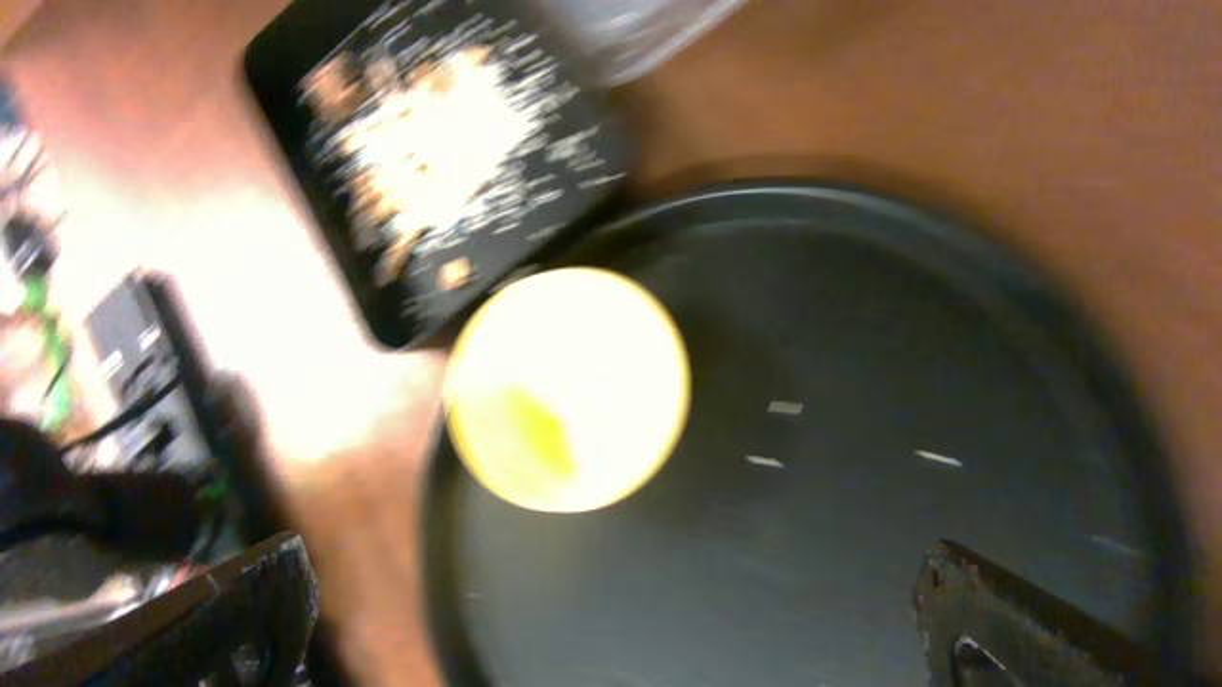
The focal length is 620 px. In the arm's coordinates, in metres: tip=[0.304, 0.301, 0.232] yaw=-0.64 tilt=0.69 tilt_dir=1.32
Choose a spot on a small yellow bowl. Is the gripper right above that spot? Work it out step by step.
Small yellow bowl: pixel (566, 392)
Going straight down, the gripper lands at: (745, 497)
Offset right in the picture ≈ -0.097 m
Offset up in the picture ≈ 0.056 m
Picture right, in the arm's axes = (cos(yaw), sin(yaw)) = (cos(-0.64), sin(-0.64)) = (0.802, -0.597)
Picture up, in the arm's axes = (-sin(yaw), cos(yaw)) = (0.597, 0.802)
Move = offset right * picture right + offset up * picture up = -0.097 * (0.802, -0.597) + 0.056 * (0.597, 0.802) = (-0.044, 0.103) m
Target = tip + move = (0.304, 0.301) + (-0.044, 0.103) = (0.260, 0.404) m
Length of the move = sqrt((-0.044)^2 + 0.103^2) = 0.112 m
Lined up (within 0.02 m)? 0.112 >= 0.02, so no
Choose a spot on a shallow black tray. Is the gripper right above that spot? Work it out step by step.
Shallow black tray: pixel (409, 308)
Going straight down, the gripper lands at: (745, 497)
Offset right in the picture ≈ -0.208 m
Offset up in the picture ≈ 0.114 m
Picture right, in the arm's axes = (cos(yaw), sin(yaw)) = (cos(-0.64), sin(-0.64)) = (0.802, -0.597)
Picture up, in the arm's axes = (-sin(yaw), cos(yaw)) = (0.597, 0.802)
Move = offset right * picture right + offset up * picture up = -0.208 * (0.802, -0.597) + 0.114 * (0.597, 0.802) = (-0.099, 0.216) m
Target = tip + move = (0.304, 0.301) + (-0.099, 0.216) = (0.205, 0.517) m
Length of the move = sqrt((-0.099)^2 + 0.216^2) = 0.238 m
Lined up (within 0.02 m)? 0.238 >= 0.02, so no
